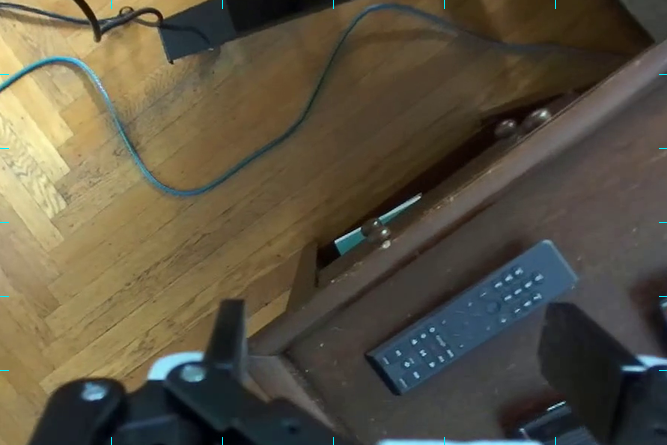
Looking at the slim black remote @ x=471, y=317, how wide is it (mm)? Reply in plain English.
Roughly 46 millimeters.
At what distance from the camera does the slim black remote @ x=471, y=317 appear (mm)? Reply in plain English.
Roughly 454 millimeters.
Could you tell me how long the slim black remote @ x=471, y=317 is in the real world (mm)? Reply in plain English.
About 176 millimeters, I think.
